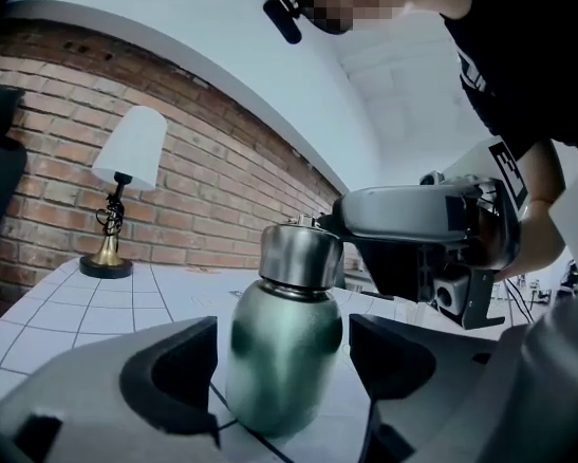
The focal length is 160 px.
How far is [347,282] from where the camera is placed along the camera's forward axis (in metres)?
1.24

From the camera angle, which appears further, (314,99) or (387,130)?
(387,130)

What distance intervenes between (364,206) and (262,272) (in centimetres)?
6.4

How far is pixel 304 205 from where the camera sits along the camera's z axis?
1010mm

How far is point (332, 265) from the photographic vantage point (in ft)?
0.29

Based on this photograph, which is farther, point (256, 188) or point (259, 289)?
point (256, 188)

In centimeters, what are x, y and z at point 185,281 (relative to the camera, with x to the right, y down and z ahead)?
(-25.7, 12.3, 34.3)

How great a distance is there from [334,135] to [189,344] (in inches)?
49.21

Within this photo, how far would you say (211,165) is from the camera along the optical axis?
539 mm

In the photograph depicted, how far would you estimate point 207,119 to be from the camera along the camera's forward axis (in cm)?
50.1

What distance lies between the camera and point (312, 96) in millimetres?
789

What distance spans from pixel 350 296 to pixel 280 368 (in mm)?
493

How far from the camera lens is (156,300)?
0.20 m

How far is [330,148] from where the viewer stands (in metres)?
0.96

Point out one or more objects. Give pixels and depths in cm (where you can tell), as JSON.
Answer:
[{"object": "lamp", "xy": [123, 183]}, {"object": "small green bottle", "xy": [284, 356], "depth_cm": 6.5}]

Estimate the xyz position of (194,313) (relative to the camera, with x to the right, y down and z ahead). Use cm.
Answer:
(-14.4, 12.4, 20.5)

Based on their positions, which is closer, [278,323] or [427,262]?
[278,323]
